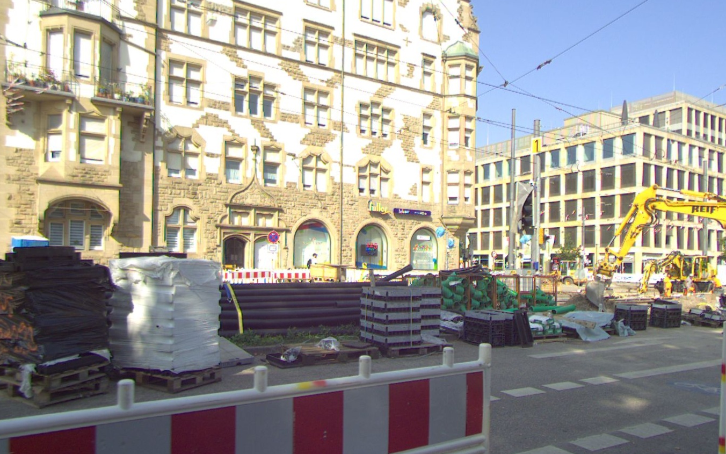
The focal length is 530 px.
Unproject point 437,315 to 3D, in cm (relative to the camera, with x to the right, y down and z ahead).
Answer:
(136, 157, 974)

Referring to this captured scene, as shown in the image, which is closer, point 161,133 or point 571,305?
point 571,305

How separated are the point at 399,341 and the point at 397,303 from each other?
0.56 meters

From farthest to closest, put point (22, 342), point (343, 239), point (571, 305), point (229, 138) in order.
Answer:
1. point (343, 239)
2. point (229, 138)
3. point (571, 305)
4. point (22, 342)

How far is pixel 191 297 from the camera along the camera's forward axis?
5717 millimetres

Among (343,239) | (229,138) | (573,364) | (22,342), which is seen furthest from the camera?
(343,239)

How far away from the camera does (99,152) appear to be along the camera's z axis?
2397 cm

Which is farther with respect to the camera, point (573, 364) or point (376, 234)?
point (376, 234)

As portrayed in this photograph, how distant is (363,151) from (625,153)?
50.9 m

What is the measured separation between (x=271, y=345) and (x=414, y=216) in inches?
1115

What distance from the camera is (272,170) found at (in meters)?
30.2

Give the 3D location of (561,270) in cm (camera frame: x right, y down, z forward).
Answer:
(2148, 459, 5814)

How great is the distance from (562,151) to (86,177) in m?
70.2

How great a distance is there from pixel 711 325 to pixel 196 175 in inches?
1052

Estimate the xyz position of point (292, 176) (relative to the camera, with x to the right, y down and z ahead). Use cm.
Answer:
(-411, -278, 3054)

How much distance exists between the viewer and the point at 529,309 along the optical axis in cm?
1215

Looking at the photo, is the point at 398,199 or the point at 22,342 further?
the point at 398,199

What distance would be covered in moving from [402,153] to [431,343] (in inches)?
1078

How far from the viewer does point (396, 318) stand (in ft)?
25.6

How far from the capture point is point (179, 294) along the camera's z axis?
559 cm

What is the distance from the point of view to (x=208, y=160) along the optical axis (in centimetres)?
2787

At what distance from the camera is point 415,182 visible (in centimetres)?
3558

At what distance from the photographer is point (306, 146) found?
31.2m
